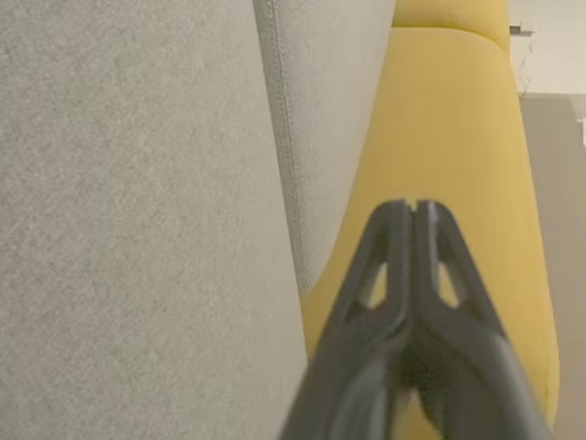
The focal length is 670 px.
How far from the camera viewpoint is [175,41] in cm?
29.7

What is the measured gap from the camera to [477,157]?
3.824 ft

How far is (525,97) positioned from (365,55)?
45.25 inches

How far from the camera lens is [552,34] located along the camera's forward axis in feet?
7.37

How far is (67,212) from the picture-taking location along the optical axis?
23.2 centimetres

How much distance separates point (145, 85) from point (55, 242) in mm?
76

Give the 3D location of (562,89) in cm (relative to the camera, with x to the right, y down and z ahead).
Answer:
(82.4, -39.2, 193.5)

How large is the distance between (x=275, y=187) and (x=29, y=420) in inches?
11.20

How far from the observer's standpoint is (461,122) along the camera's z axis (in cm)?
125.6

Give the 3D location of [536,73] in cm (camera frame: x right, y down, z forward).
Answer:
(78.4, -46.7, 204.4)

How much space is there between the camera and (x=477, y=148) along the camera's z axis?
1.19 metres

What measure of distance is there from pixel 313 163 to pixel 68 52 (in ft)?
1.85

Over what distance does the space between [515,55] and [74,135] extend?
2162 millimetres

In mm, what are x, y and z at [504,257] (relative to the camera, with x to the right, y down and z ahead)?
(316, 59, 985)

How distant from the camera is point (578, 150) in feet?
5.71

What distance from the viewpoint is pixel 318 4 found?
0.69 metres

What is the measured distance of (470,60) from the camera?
1.44 meters
